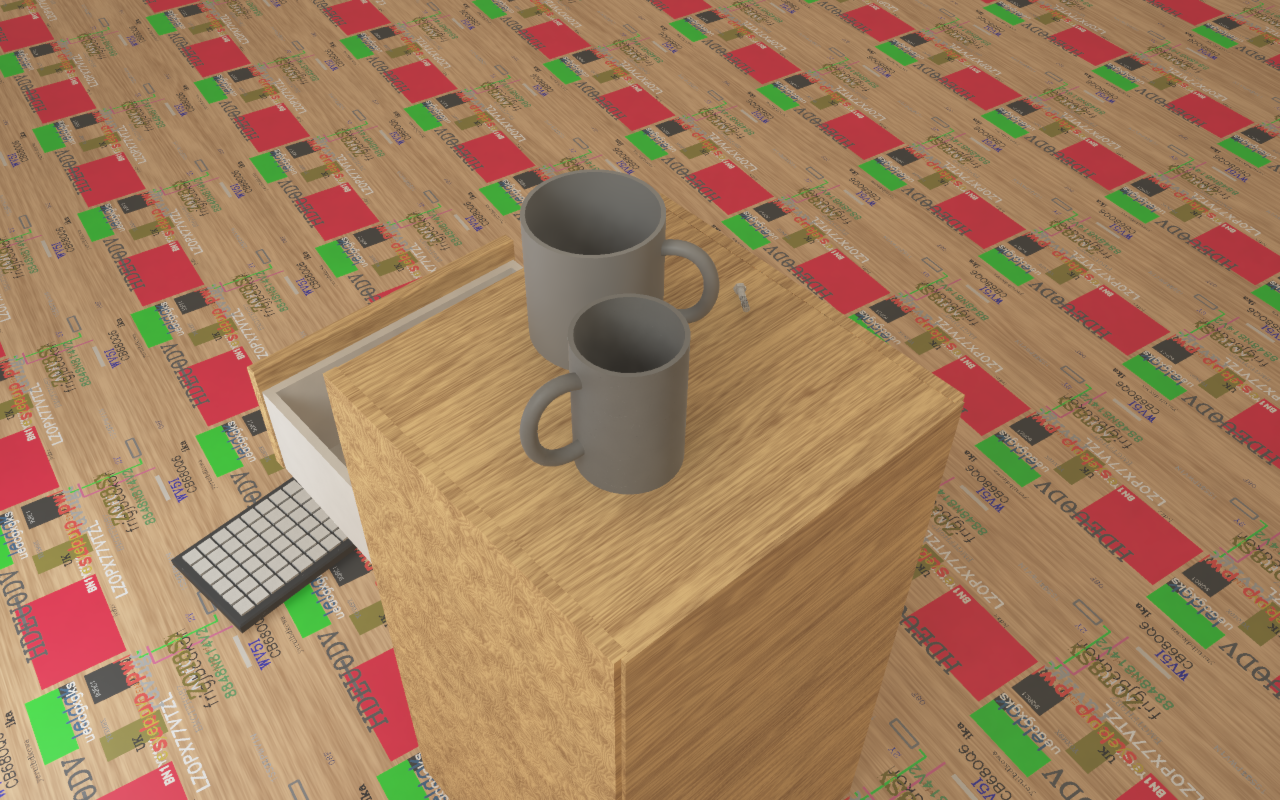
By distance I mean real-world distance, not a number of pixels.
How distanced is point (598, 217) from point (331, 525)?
0.69 meters

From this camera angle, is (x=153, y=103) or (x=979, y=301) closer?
(x=979, y=301)

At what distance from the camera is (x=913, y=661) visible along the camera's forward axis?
4.057 feet

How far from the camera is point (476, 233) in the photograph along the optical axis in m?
1.73

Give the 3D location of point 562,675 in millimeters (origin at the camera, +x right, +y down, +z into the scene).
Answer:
(-45, 160, 690)

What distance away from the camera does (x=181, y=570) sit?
129.5 cm

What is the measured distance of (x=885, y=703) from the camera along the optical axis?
120.2 centimetres

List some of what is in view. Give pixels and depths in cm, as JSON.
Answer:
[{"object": "bolt", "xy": [742, 296], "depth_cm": 81.1}]

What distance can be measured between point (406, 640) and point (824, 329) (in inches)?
16.47

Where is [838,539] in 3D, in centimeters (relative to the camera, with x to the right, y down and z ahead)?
(12.2, 8.6, 73.3)

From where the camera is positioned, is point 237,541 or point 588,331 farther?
point 237,541

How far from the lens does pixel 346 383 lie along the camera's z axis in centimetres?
75.8

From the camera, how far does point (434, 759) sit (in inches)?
42.97

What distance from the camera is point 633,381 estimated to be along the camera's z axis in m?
0.63

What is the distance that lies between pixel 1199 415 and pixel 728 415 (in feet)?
3.23

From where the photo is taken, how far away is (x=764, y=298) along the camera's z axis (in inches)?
32.26

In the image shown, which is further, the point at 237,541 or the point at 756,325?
the point at 237,541

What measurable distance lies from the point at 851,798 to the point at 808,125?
1151 mm
